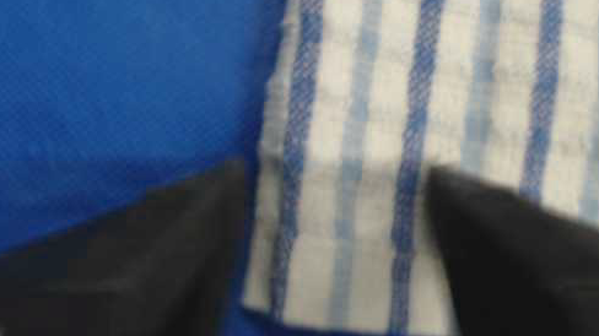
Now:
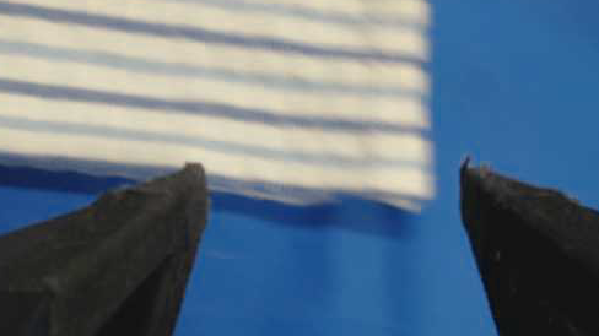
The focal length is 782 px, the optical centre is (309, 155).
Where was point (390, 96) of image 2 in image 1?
out of view
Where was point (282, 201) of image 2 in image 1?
out of view
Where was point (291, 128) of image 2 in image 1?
out of view
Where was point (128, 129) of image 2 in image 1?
out of view
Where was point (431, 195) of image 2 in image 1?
out of view
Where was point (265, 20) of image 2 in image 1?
out of view
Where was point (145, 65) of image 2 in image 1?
out of view
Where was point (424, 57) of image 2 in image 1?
out of view
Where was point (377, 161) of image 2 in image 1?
out of view
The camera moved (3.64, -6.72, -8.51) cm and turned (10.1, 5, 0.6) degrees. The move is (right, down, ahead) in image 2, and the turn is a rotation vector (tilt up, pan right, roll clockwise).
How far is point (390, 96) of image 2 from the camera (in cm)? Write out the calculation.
Same point in image 1: out of view, so can't triangulate
Depth by eye ≈ 27.9 cm
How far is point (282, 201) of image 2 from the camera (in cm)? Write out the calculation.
Same point in image 1: out of view, so can't triangulate
Depth by eye ≈ 28.0 cm
